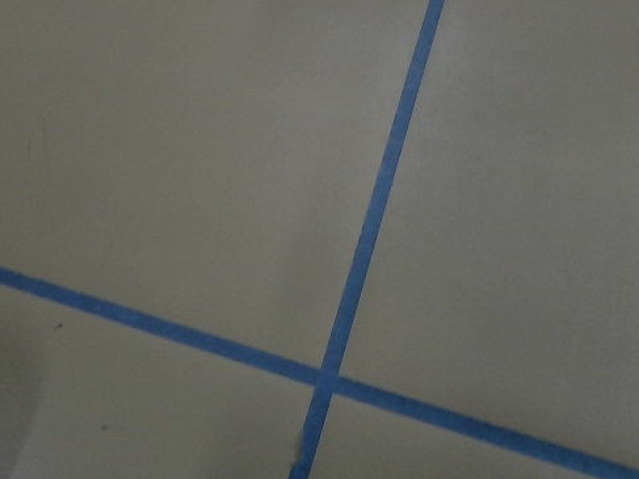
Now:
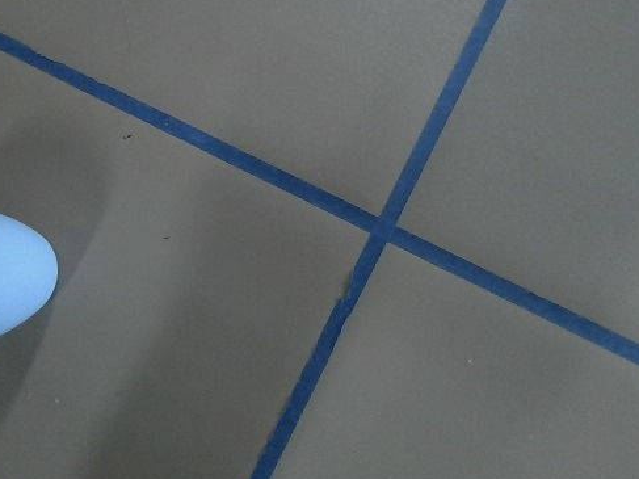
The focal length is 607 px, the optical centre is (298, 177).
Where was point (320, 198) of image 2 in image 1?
[259, 359]
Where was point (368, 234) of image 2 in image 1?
[312, 388]
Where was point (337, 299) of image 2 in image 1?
[291, 466]
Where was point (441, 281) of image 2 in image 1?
[394, 427]
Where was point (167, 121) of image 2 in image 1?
[98, 305]
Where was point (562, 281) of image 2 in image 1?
[512, 405]
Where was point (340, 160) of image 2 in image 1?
[274, 317]
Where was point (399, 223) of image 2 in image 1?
[342, 372]
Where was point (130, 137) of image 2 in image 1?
[61, 326]
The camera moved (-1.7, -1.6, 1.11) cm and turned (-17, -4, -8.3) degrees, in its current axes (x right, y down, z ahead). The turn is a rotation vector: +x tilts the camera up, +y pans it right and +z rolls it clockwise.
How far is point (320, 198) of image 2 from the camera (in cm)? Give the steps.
Same point in image 1: (259, 359)
Lens distortion: small
Without the rotation = (259, 359) rotated by (17, 4, 8.3) degrees = (290, 170)
Shift in x = 290 − 320 = -30 px
Pixels from centre = 290 − 298 = -8 px
Depth = (focal length × move right − pixels from centre × move ahead) / shift = (607 × (-1.7) − (-8) × 1.11) / (-30) = (-1031.9 − (-8.88)) / (-30) = -1023.02 / (-30) = 34.1 cm
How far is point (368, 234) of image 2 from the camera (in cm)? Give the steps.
Same point in image 1: (312, 388)
Lens distortion: small
Without the rotation = (312, 388) rotated by (17, 4, 8.3) degrees = (336, 204)
Shift in x = 336 − 368 = -32 px
Pixels from centre = 336 − 298 = 38 px
Depth = (focal length × move right − pixels from centre × move ahead) / shift = (607 × (-1.7) − 38 × 1.11) / (-32) = (-1031.9 − 42.18) / (-32) = -1074.08 / (-32) = 33.6 cm
